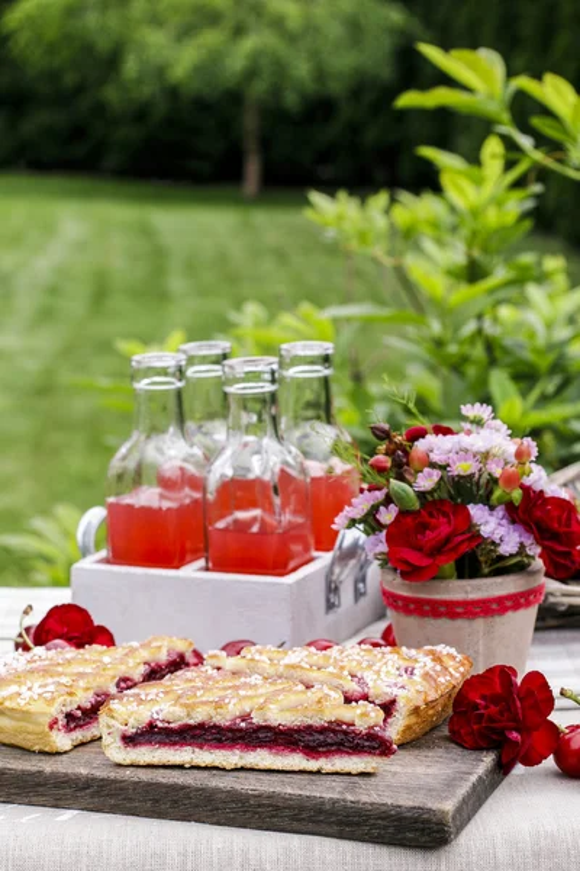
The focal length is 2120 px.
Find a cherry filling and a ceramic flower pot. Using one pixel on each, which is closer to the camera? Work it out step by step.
Cherry filling: at (264, 736), depth ≈ 120.8 cm
Ceramic flower pot: at (469, 614), depth ≈ 136.5 cm
Compare the depths: 120.8 < 136.5
Answer: cherry filling
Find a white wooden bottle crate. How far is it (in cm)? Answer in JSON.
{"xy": [228, 601], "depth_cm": 146.2}
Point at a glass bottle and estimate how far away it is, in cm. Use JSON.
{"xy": [155, 475], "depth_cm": 150.7}
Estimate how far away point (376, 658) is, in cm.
129.2
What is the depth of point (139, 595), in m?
1.50
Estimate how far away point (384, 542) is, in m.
1.35
